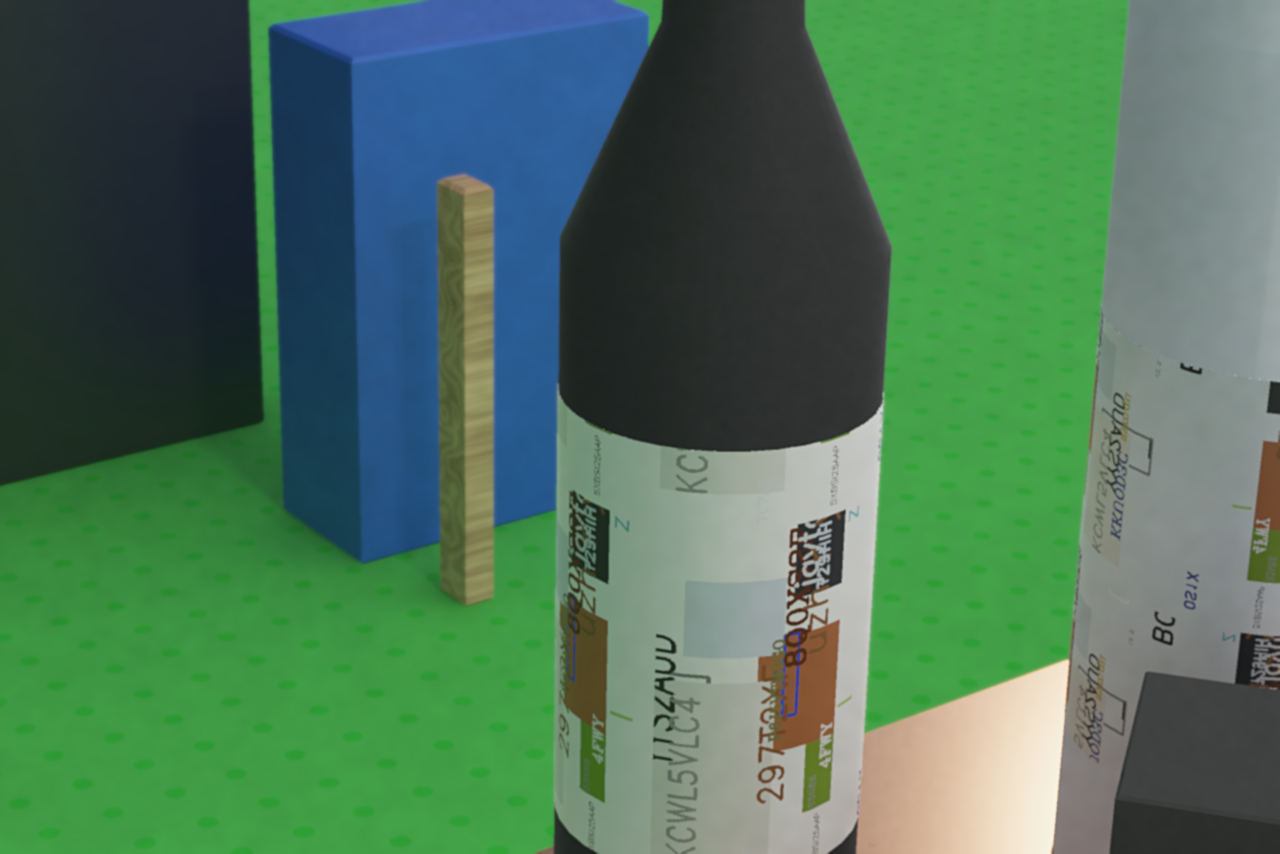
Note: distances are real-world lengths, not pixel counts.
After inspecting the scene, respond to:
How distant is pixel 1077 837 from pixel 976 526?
1.99 metres

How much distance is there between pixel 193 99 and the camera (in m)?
2.72

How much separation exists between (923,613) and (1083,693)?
182.1cm

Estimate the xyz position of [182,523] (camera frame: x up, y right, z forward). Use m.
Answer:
(-0.094, -0.444, 2.665)

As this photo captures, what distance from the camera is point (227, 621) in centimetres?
247.4

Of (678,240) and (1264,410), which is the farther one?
(1264,410)

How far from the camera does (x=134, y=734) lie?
228.1 centimetres

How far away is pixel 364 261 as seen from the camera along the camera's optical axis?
97.36 inches

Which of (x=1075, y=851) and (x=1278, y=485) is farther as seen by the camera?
(x=1075, y=851)

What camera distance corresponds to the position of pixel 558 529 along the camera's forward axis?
0.65 metres

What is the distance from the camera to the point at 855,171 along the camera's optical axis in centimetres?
61.2

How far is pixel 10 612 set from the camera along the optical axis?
8.143 ft

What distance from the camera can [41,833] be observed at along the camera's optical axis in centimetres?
213.4

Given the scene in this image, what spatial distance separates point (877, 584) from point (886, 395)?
47.5cm

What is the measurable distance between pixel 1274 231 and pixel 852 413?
0.347ft

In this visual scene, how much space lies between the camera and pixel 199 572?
2566mm

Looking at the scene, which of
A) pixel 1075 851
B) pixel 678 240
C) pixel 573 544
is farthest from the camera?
pixel 1075 851

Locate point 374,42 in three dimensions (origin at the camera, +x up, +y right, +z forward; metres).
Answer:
(0.343, -0.237, 2.450)

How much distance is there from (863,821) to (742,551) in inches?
6.40

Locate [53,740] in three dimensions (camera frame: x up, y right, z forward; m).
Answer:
(-0.259, -0.484, 2.269)

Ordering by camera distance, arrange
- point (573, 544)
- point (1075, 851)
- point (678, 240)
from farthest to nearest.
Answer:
point (1075, 851) > point (573, 544) > point (678, 240)

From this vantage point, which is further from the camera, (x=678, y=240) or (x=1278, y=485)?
(x=1278, y=485)

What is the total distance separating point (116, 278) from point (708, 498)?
2.20 meters
